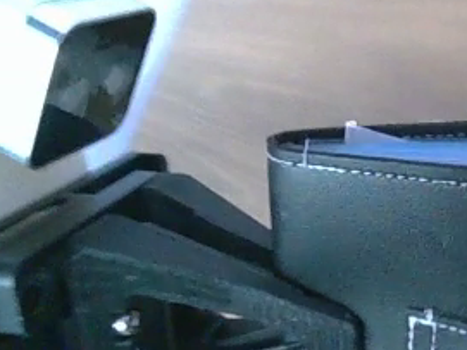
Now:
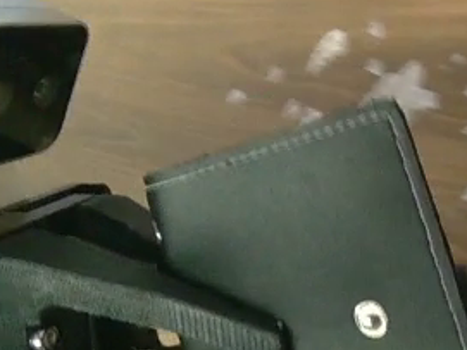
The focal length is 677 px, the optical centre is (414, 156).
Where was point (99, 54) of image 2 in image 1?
[215, 109]
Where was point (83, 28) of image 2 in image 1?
moved
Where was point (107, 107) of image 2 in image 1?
[220, 160]
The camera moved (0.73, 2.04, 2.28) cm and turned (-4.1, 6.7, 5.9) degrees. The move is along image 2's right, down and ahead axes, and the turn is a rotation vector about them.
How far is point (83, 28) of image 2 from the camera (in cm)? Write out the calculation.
In image 1: it moved, so can't triangulate
Depth by eye ≈ 19.0 cm
